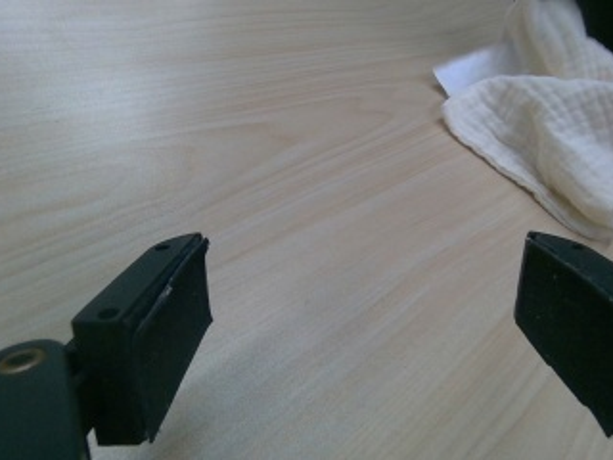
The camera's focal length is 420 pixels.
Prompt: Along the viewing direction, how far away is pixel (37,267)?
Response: The camera is 5.7 inches from pixel (37,267).

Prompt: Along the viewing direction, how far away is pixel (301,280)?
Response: The camera is 6.7 inches from pixel (301,280).

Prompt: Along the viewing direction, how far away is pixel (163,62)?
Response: The camera is 9.4 inches from pixel (163,62).

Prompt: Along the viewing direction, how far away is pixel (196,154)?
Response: The camera is 7.8 inches from pixel (196,154).

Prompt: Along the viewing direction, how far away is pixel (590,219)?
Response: The camera is 9.7 inches from pixel (590,219).

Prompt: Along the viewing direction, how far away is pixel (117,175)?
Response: The camera is 7.0 inches from pixel (117,175).

